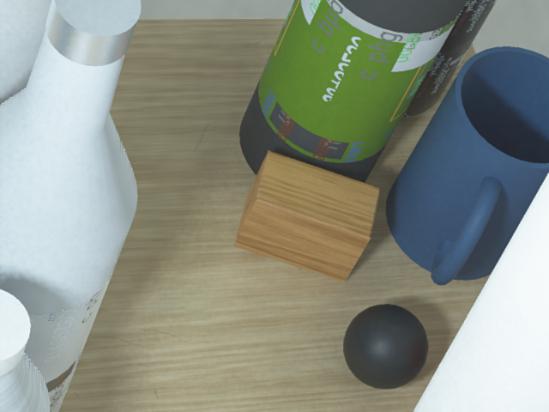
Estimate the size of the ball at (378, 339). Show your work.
Physical span ≈ 4.2 cm
Opposite edges: (355, 316), (415, 376)
Apparent span = √((415 - 355)² + (376 - 316)²) = 85 px
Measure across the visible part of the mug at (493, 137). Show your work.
Physical span ≈ 13.1 cm
Opposite edges: (420, 266), (541, 54)
Apparent span = √((541 - 420)² + (266 - 54)²) = 244 px
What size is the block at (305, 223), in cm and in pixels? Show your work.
Physical span ≈ 5.4 cm
Opposite edges: (292, 264), (324, 169)
Apparent span = √((324 - 292)² + (264 - 169)²) = 100 px
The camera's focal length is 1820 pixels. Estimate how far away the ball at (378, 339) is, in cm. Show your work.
Depth = focal length · physical span / apparent span = 1820 · 4.2 / 85 = 89.9 cm
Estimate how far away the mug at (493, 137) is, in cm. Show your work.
Depth = focal length · physical span / apparent span = 1820 · 13.1 / 244 = 97.7 cm
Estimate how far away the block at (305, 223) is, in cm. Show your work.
Depth = focal length · physical span / apparent span = 1820 · 5.4 / 100 = 98.3 cm
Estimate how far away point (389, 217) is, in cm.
97.8
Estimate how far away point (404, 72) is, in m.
0.884
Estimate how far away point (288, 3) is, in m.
1.982
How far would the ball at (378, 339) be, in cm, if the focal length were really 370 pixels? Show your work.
Depth = focal length · physical span / apparent span = 370 · 4.2 / 85 = 18.3 cm
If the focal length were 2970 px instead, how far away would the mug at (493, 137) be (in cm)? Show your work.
Depth = focal length · physical span / apparent span = 2970 · 13.1 / 244 = 159.5 cm
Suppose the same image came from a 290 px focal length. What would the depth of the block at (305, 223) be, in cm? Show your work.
Depth = focal length · physical span / apparent span = 290 · 5.4 / 100 = 15.7 cm
